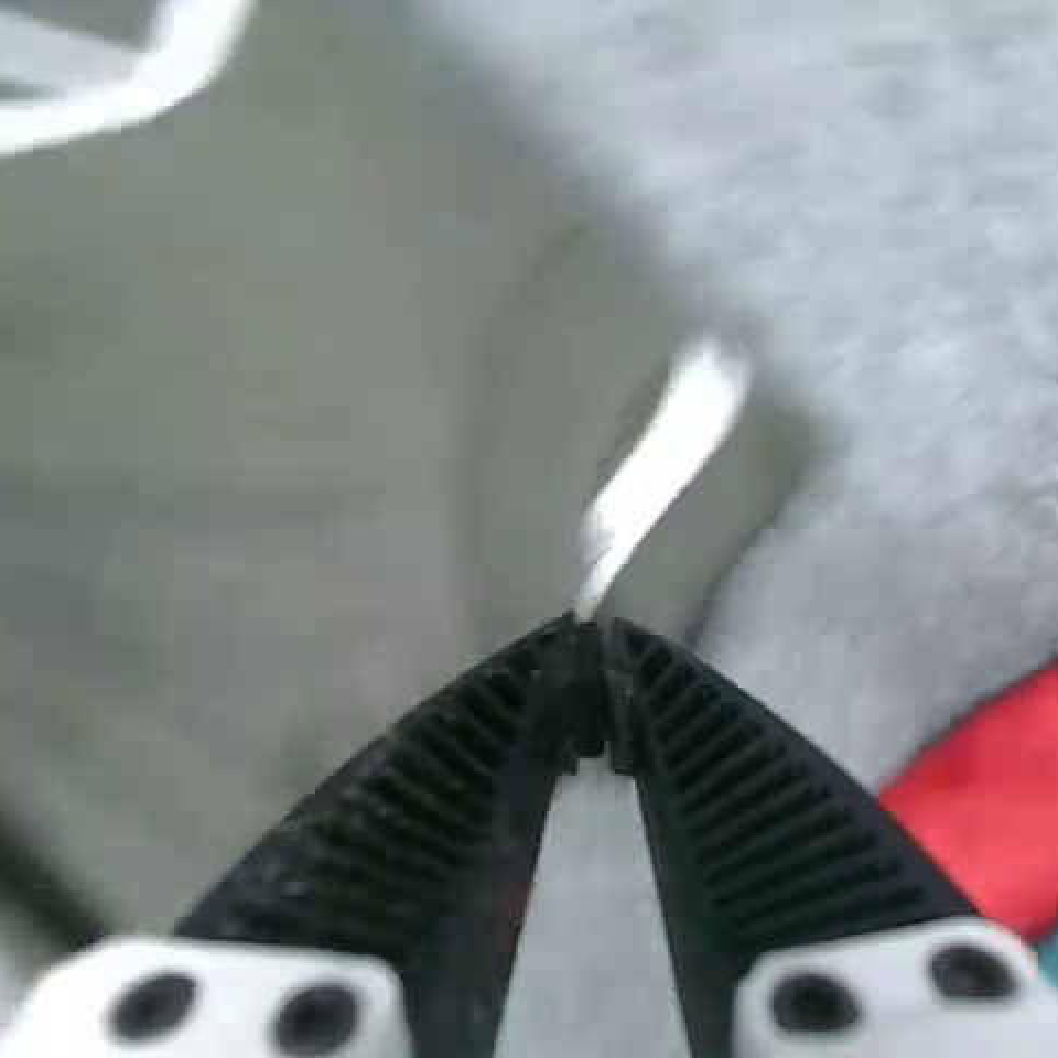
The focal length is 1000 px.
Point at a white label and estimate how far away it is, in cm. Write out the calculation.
Location: (666, 468)
Edge pixels: (617, 462), (678, 497)
Size in pixels = sqrt((678 - 617)**2 + (497 - 462)**2) = 70 px
Actual size ~ 1.2 cm
Depth = focal length * actual size / size in pixels = 1000 * 1.2 / 70 = 17.1 cm
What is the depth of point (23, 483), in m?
0.16
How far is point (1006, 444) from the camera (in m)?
0.17
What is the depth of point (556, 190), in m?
0.15
